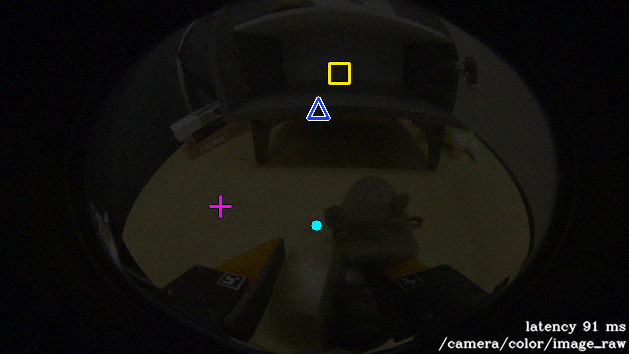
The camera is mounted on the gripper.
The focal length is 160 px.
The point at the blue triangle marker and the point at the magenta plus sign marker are 9.0 inches apart.
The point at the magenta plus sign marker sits 8.7 inches from the camera.
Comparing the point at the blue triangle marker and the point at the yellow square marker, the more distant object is the point at the yellow square marker.
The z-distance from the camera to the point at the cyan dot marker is 7.5 inches.
